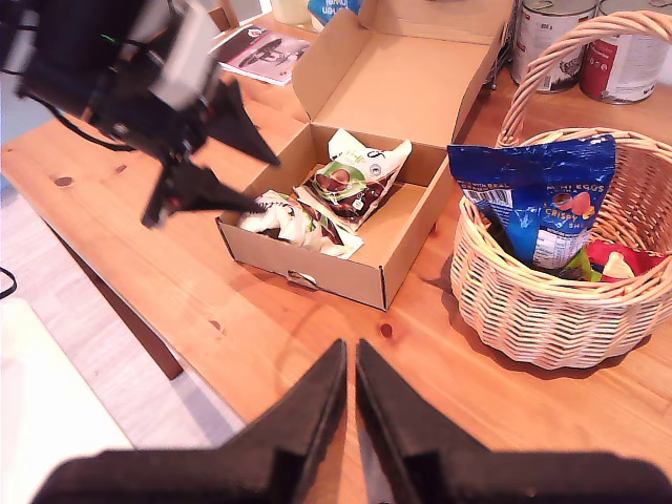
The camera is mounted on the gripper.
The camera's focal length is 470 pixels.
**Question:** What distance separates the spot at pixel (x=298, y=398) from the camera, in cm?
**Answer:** 9.5 cm

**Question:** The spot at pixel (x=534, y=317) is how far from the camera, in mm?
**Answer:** 364 mm

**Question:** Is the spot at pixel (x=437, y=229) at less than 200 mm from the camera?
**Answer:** No

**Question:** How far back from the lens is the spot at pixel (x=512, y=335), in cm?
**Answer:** 39.0 cm

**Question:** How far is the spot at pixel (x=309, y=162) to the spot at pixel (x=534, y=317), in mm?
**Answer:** 377 mm

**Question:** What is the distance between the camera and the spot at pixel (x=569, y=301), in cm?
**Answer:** 33.7 cm

